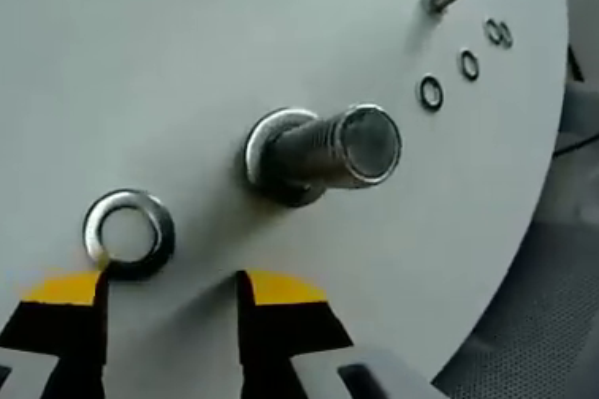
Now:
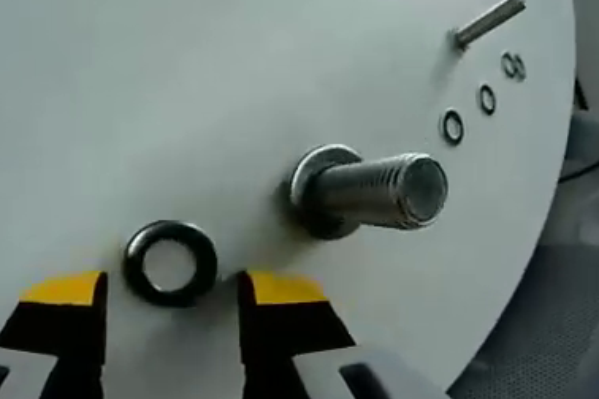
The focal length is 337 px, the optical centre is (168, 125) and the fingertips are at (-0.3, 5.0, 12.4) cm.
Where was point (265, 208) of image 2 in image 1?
[224, 178]
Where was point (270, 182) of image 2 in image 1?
[227, 148]
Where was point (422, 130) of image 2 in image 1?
[397, 96]
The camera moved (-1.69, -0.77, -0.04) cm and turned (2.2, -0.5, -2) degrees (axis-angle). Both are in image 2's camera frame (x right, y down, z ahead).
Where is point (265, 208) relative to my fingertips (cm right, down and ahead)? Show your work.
Same point in image 1: (224, 178)
Lens distortion: too large to triangulate
Depth ≈ 12.9 cm
Right of the camera ≈ 3.9 cm
Down from the camera ≈ 3.3 cm
From the fingertips = (right, down, depth) - fingertips = (3.9, 3.3, 12.9) - (-0.3, 5.0, 12.4) = (4.2, -1.7, 0.5) cm
Is that point where the fingertips would close? maybe
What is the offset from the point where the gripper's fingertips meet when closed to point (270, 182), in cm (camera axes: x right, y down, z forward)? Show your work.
Same point in image 1: (227, 148)
Lens distortion: too large to triangulate
Depth ≈ 13.1 cm
Right of the camera ≈ 4.1 cm
Down from the camera ≈ 2.3 cm
From the fingertips = (right, down, depth) - fingertips = (4.1, 2.3, 13.1) - (-0.3, 5.0, 12.4) = (4.4, -2.7, 0.7) cm
Is that point where the fingertips would close? no
